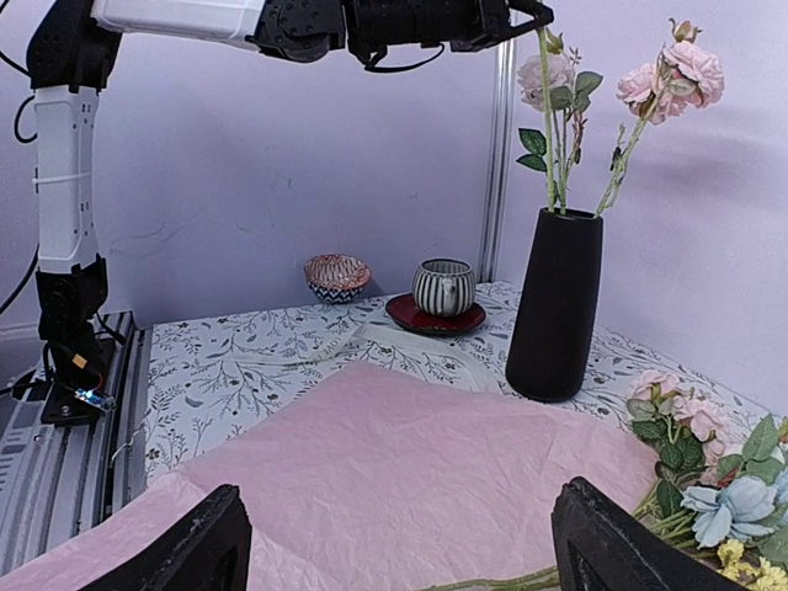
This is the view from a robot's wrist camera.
If only the black vase can move, must it move right to line up with the gripper?
Answer:
nope
The black vase doesn't move. Which way, right or left, does the pink wrapping paper at (389, 480) need to travel in the image to reach it?
Answer:
right
Starting from the pink wrapping paper at (389, 480), which way in the image do you go to reach the black vase: up or down?
Answer:
up
